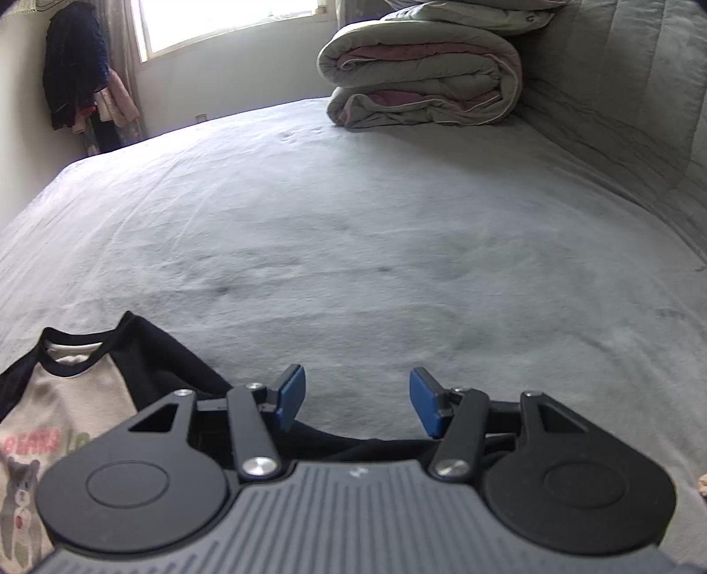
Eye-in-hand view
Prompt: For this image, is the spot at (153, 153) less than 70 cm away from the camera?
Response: No.

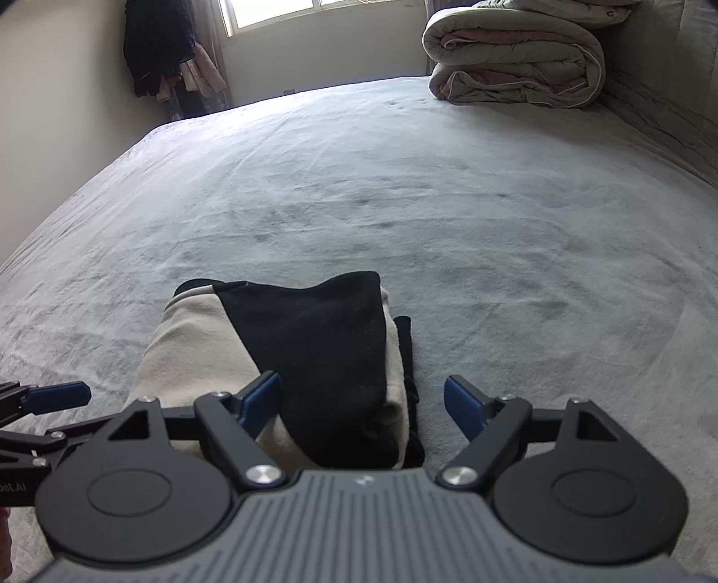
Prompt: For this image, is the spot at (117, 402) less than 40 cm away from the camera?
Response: Yes.

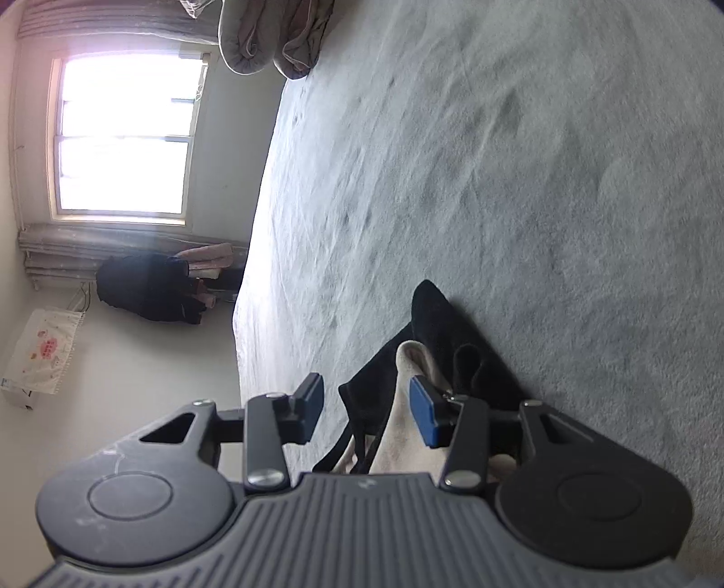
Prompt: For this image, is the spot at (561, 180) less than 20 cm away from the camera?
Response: Yes.

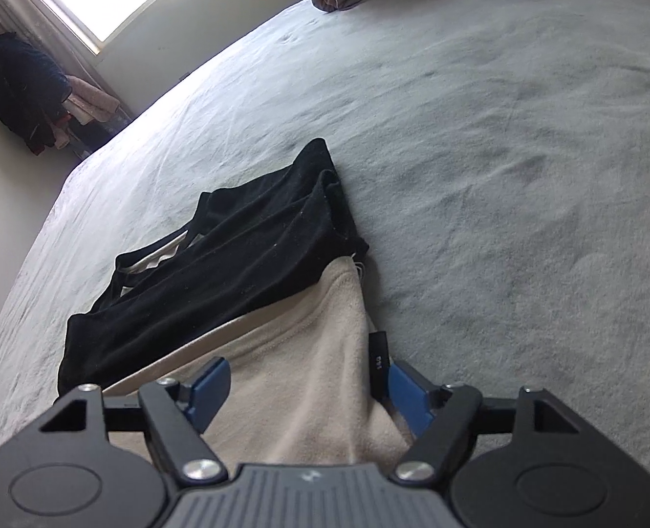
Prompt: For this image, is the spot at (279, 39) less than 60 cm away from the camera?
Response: No.

